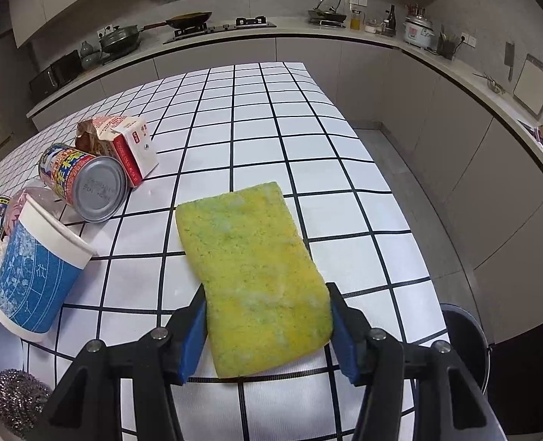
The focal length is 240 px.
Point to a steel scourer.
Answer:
(16, 400)

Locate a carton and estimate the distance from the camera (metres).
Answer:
(126,143), 0.157 metres

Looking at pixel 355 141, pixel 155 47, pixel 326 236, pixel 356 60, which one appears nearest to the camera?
pixel 326 236

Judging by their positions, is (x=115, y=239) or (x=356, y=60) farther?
(x=356, y=60)

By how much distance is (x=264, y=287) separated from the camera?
0.362 ft

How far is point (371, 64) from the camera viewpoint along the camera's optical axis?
1.255m

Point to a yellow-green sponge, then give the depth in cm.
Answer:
(253, 270), 11.6 cm

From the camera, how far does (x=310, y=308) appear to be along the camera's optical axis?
10.5 centimetres

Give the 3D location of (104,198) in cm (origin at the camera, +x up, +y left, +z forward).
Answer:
(1.9, 13.5, 15.5)

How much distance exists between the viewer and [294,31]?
1081 mm

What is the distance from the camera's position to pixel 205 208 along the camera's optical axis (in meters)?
0.137

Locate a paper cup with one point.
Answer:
(39, 265)

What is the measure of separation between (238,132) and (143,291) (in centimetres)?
17.2

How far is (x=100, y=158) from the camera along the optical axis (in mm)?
138

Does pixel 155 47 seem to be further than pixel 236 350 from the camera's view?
Yes

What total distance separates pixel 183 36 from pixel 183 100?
1415 mm

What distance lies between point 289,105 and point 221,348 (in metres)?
0.261

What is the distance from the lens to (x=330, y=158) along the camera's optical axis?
0.195 m

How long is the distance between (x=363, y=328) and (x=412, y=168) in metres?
1.678

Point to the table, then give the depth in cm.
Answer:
(302, 136), 21.6 cm

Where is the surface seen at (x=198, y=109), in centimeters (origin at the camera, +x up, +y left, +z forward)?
(14.0, 9.1, 26.2)

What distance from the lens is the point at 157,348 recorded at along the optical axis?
65 mm
